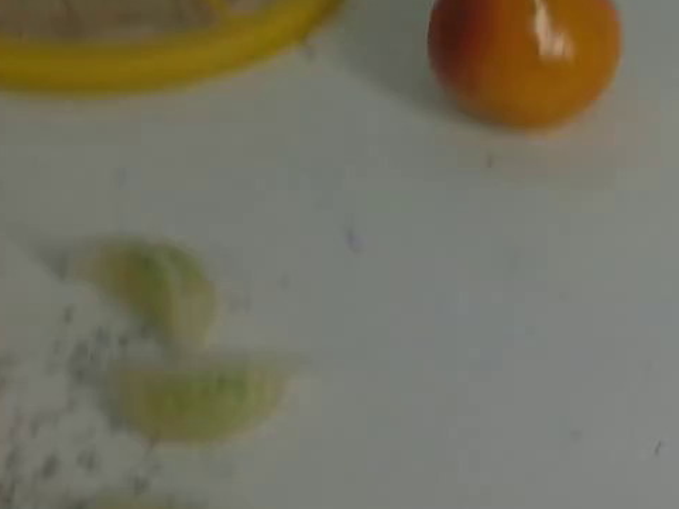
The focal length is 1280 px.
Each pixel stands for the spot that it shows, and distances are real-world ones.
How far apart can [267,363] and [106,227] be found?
3.74 inches

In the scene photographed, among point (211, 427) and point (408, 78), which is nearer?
point (211, 427)

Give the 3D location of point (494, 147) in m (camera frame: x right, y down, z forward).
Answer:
(0.063, -0.044, 0.518)

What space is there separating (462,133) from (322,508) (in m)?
0.184

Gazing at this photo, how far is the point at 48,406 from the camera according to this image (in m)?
0.443

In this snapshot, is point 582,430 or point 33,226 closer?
point 582,430

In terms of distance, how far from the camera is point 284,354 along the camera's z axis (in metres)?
0.449

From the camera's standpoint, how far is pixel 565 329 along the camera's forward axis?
0.447 m

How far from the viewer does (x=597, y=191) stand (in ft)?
1.628

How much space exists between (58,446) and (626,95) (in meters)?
0.267

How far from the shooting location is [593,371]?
0.432m

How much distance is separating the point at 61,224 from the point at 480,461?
190mm

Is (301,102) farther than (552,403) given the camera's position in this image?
Yes

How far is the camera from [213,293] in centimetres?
47.0

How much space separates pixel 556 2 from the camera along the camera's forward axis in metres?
0.471

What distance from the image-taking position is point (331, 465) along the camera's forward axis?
1.363ft

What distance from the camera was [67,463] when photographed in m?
0.426

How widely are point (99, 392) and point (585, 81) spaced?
0.210 meters

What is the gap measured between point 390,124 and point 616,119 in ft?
0.310

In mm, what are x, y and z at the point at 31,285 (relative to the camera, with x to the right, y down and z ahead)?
(-107, 10, 482)

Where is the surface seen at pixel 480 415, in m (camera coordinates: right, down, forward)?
(0.046, 0.053, 0.424)
